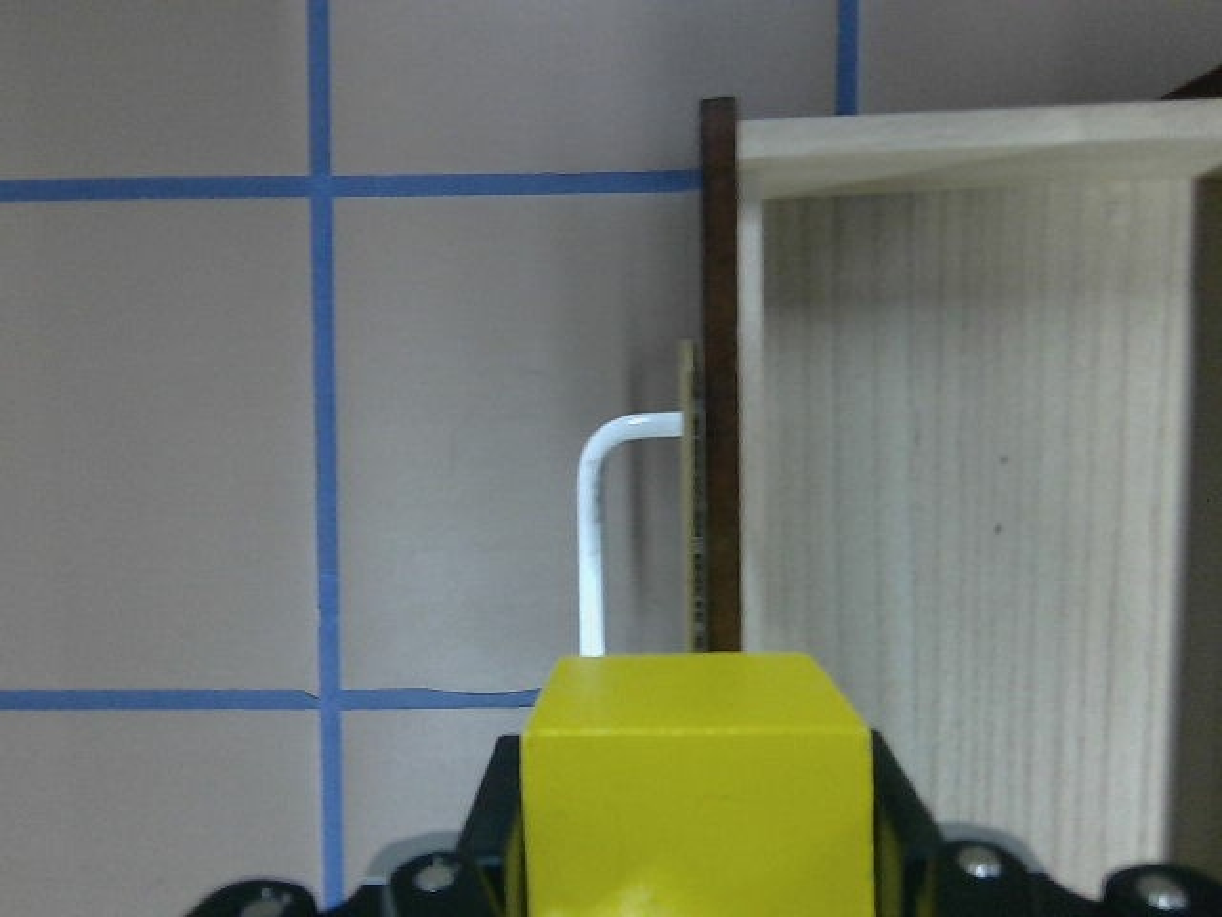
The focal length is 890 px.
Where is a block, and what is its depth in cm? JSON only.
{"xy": [697, 784], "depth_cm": 12.5}
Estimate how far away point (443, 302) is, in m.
0.409
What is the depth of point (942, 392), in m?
0.288
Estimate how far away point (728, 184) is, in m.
0.216
